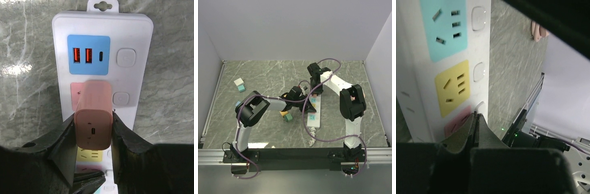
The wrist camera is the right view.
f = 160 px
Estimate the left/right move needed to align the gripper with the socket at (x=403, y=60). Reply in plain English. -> The side offset from the fingertips to the socket at (x=403, y=60) works out to 0.036 m left.
